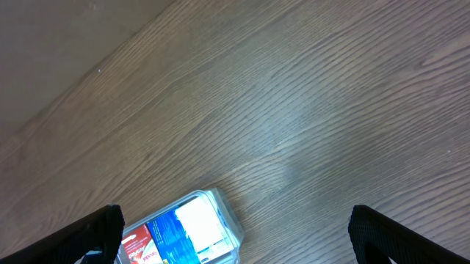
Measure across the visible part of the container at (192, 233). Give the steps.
True span ≈ 23.1 cm
Edge pixels: (129, 226), (241, 226)
Apparent span = 241 − 129 = 112 px
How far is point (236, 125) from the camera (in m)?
0.46
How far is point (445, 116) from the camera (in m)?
0.37
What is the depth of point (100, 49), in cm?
52.6
